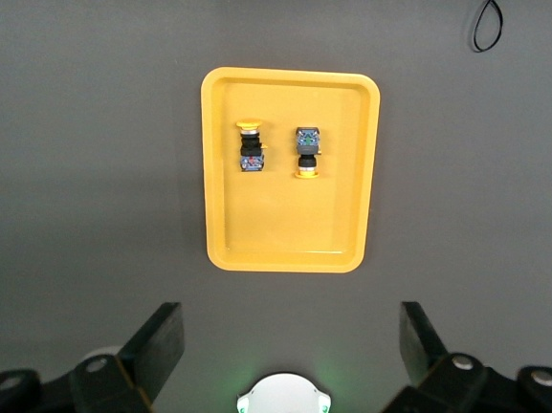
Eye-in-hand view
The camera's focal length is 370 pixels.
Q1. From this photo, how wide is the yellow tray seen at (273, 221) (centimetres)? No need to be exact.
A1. 27 cm

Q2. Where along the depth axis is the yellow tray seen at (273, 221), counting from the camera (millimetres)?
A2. 641 mm

